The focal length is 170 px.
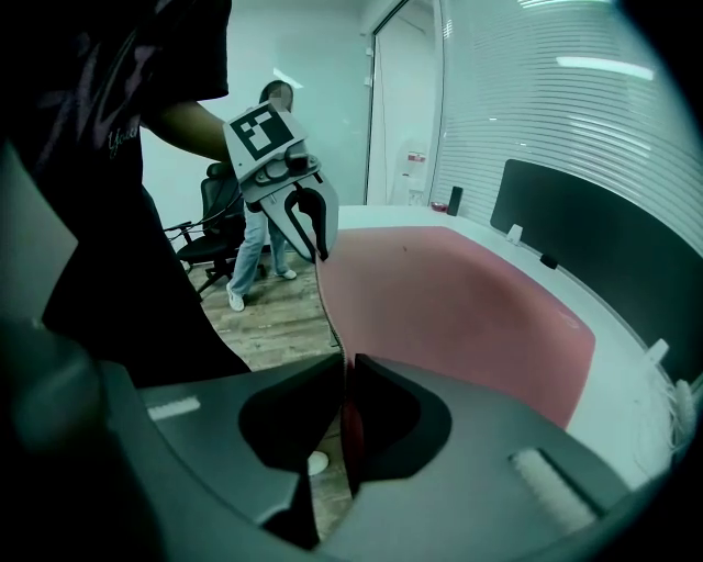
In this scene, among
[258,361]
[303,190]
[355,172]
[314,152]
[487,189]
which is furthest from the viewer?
[355,172]

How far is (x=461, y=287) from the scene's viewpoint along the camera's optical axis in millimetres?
212

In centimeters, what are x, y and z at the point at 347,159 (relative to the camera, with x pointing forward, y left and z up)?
(141.5, 2.6, 109.1)

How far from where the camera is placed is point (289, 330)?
3.596 ft

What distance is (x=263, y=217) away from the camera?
102.4 cm

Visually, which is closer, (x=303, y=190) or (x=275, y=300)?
(x=303, y=190)

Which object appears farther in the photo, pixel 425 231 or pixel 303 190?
pixel 425 231

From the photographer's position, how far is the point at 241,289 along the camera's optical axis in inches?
45.87

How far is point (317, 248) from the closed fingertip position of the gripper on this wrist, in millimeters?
146

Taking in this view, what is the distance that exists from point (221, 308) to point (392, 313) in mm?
1567

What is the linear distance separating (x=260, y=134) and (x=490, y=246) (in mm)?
521

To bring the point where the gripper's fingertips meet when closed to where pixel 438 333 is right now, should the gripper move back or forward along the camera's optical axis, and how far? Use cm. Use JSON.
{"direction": "forward", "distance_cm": 4.5}

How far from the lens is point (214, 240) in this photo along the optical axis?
1.13 metres

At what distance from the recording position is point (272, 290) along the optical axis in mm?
1426

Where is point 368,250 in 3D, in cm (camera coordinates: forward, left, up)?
(28.3, -3.1, 3.9)

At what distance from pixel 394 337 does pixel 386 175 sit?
7.036 feet

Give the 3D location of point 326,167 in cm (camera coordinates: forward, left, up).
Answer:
(142.7, 22.4, 101.4)

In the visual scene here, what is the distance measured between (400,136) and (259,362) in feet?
8.29

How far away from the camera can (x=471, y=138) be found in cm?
45.6

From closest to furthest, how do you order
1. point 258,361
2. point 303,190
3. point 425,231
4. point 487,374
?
point 487,374 < point 303,190 < point 425,231 < point 258,361

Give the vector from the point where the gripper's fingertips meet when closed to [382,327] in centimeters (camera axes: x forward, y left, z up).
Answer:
(5.0, -3.9, 0.0)

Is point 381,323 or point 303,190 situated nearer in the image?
point 381,323

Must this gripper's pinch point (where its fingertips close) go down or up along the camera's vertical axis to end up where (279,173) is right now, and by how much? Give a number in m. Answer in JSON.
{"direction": "up", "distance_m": 0.168}

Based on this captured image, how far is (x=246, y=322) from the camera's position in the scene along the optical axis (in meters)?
1.13

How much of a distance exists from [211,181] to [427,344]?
2.02 m

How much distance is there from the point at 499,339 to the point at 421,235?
10.76 inches

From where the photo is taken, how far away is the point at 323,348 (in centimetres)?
99.6
